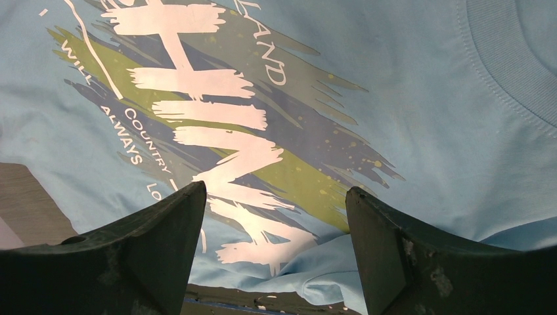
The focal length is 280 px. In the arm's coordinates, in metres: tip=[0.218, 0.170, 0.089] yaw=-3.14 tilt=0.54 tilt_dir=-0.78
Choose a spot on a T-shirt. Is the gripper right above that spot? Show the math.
T-shirt: at (289, 101)
Going straight down, the gripper lands at: (316, 134)
Error right in the picture ≈ -0.021 m
Error up in the picture ≈ 0.023 m
Picture right, in the arm's axes = (cos(yaw), sin(yaw)) = (cos(-3.14), sin(-3.14)) = (-1.000, -0.002)
Picture up, in the arm's axes = (-sin(yaw), cos(yaw)) = (0.002, -1.000)
Move = error right × picture right + error up × picture up = -0.021 × (-1.000, -0.002) + 0.023 × (0.002, -1.000) = (0.021, -0.023) m
Target = tip + move = (0.218, 0.170) + (0.021, -0.023) = (0.239, 0.147) m
Distance to move = √(0.021² + (-0.023)²) = 0.031 m
Lined up (within 0.02 m)? 0.031 ≥ 0.02, so no
